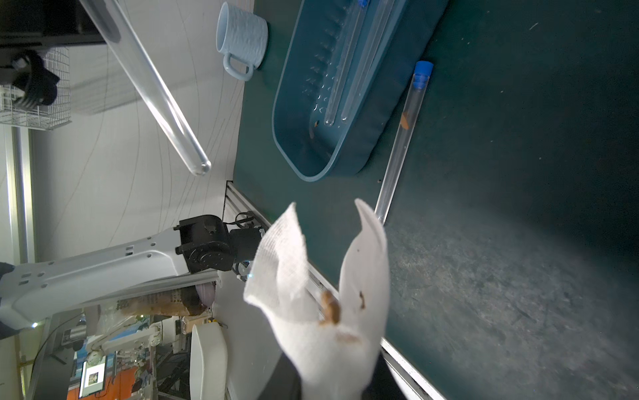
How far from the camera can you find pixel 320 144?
1.090 ft

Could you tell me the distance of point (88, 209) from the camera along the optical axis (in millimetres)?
521

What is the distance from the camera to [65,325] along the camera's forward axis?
0.635 metres

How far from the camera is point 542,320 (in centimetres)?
15.1

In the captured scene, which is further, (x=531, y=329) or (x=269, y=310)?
(x=531, y=329)

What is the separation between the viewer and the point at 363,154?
253 millimetres

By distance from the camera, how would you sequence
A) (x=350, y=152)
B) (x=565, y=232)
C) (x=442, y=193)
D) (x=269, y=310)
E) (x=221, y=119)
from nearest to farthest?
(x=269, y=310)
(x=565, y=232)
(x=442, y=193)
(x=350, y=152)
(x=221, y=119)

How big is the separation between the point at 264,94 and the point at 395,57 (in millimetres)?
381

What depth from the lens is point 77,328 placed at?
0.653 meters

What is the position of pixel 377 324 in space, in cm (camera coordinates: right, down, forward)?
(1.8, 4.2, 7.9)

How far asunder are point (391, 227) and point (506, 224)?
0.099m

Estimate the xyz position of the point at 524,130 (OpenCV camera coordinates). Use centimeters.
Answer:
(14.4, -4.4, 16.2)

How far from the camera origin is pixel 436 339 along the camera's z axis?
203 millimetres

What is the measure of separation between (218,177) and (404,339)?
2.000 ft

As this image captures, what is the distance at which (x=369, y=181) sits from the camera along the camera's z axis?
0.269 meters

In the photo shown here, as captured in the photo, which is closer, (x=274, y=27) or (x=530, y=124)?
(x=530, y=124)

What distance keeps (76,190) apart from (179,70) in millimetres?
340
